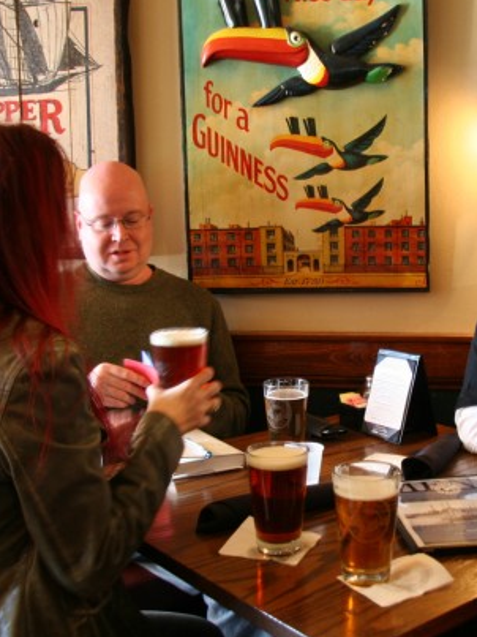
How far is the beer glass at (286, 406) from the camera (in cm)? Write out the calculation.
Edges: (286, 377), (286, 441)
Physical size ≈ 15.2 cm
Size in pixels = 441 − 377 = 64 px
Focal length ≈ 810 px
Depth = focal length × physical size ÷ size in pixels = 810 × 15.2 ÷ 64 = 192.4 cm
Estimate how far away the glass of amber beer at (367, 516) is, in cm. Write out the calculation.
Edges: (364, 460), (376, 583)
Physical size ≈ 17.9 cm
Size in pixels = √((376 − 364)² + (583 − 460)²) = 124 px
Depth = focal length × physical size ÷ size in pixels = 810 × 17.9 ÷ 124 = 116.9 cm
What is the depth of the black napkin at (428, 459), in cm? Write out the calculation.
Edges: (403, 478), (462, 444)
Physical size ≈ 14.2 cm
Size in pixels = √((462 − 403)² + (478 − 444)²) = 68 px
Depth = focal length × physical size ÷ size in pixels = 810 × 14.2 ÷ 68 = 169.1 cm
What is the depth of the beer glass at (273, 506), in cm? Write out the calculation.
Edges: (277, 442), (277, 557)
Physical size ≈ 18.2 cm
Size in pixels = 557 − 442 = 115 px
Depth = focal length × physical size ÷ size in pixels = 810 × 18.2 ÷ 115 = 128.2 cm
